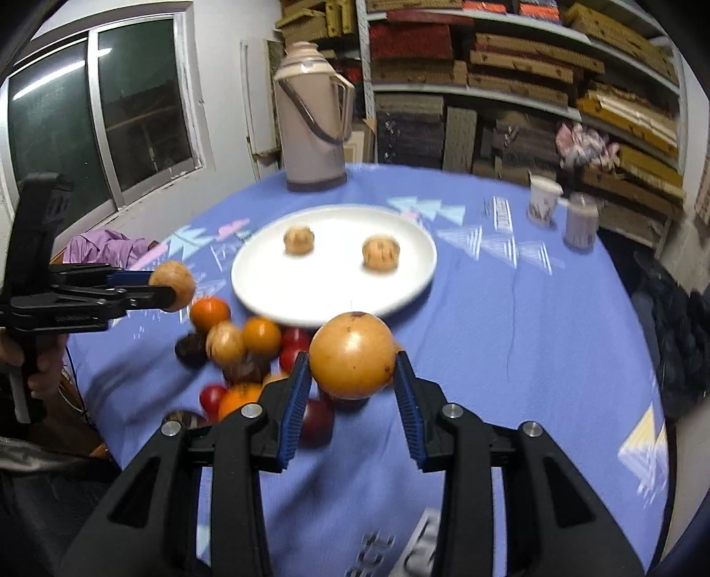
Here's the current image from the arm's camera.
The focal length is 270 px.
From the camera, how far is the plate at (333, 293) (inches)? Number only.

12.3

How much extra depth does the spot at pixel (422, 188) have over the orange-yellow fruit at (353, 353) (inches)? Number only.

18.9

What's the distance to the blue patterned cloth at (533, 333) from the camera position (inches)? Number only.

9.7

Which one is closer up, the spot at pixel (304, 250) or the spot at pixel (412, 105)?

spot at pixel (304, 250)

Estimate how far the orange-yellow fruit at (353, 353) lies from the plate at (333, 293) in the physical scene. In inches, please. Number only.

8.2

